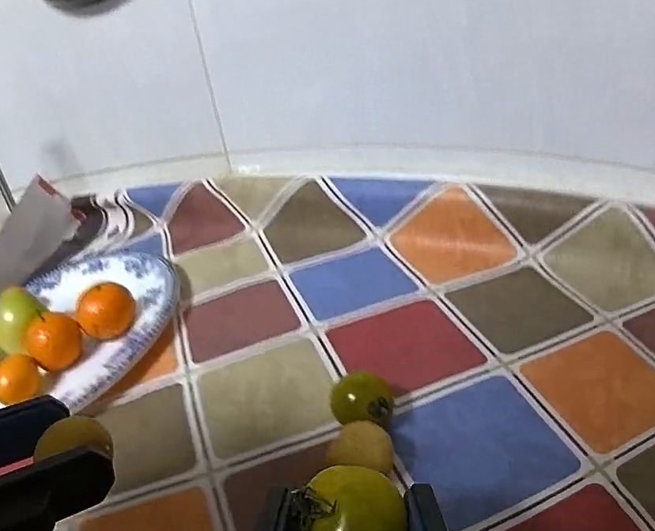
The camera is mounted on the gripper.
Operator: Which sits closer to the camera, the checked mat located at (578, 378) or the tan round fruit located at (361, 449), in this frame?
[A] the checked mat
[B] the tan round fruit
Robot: B
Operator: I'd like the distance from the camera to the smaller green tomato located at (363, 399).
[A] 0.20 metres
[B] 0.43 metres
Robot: A
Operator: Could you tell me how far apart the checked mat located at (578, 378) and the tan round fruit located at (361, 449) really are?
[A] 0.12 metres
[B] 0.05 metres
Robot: A
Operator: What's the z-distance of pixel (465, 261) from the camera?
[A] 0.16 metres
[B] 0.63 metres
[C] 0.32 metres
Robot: C
